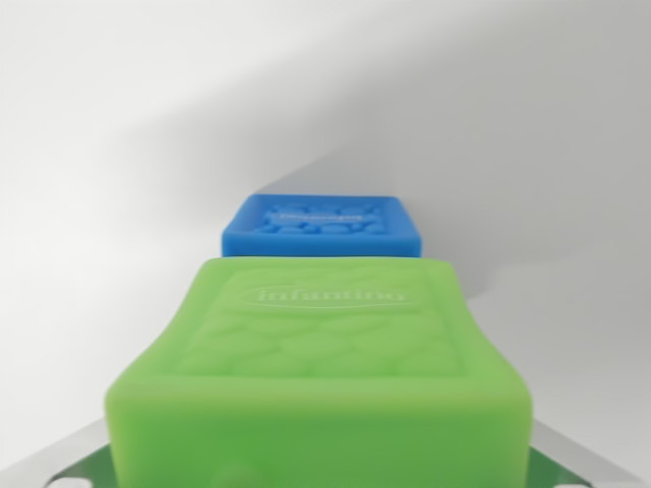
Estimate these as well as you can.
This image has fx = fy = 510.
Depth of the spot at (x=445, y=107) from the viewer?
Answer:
Approx. 173mm.
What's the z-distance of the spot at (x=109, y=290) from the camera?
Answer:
Approx. 192mm.
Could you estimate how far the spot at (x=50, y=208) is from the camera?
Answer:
Approx. 183mm.
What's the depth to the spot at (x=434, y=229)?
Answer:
Approx. 185mm.
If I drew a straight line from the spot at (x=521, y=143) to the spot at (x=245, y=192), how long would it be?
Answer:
Approx. 96mm.
